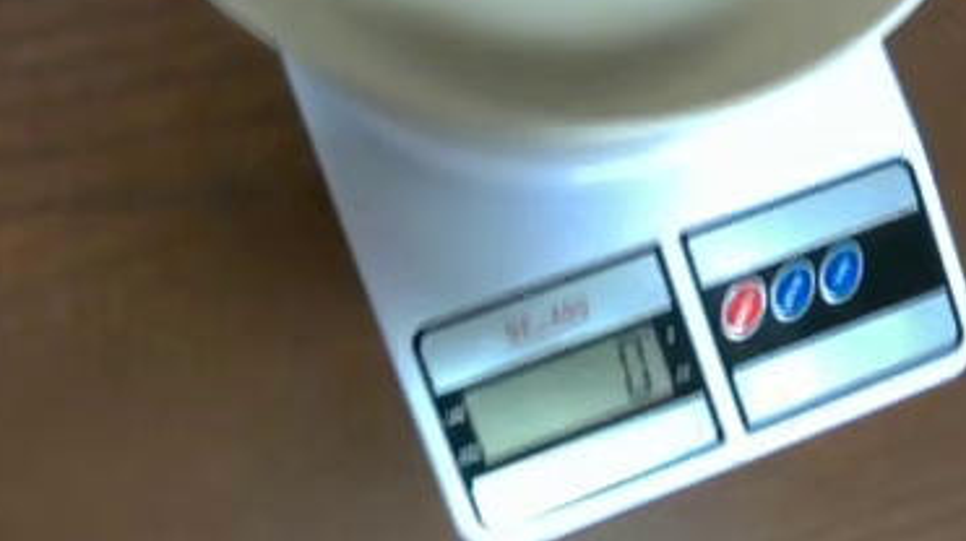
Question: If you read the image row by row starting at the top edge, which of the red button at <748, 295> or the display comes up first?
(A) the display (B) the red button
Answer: (B) the red button

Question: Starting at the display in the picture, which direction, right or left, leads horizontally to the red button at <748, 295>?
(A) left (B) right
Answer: (B) right

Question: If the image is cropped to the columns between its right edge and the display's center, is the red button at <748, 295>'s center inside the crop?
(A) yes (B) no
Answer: (A) yes

